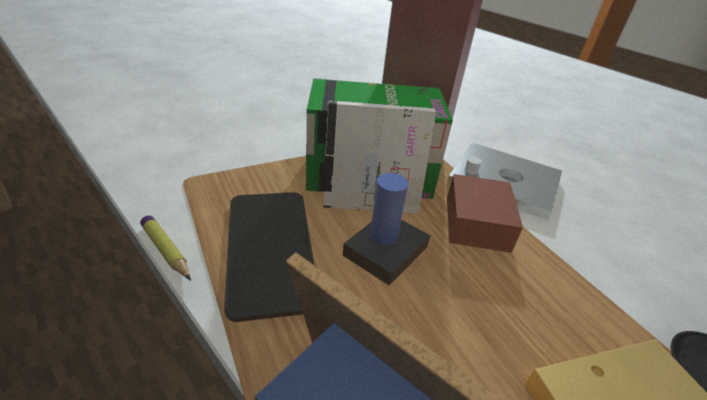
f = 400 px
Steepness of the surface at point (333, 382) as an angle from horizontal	0°
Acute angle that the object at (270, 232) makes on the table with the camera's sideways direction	79°
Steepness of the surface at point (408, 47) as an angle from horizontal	90°
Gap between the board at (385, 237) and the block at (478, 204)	2.3cm
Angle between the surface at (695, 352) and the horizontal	0°
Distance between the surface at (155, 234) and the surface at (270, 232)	9.6cm
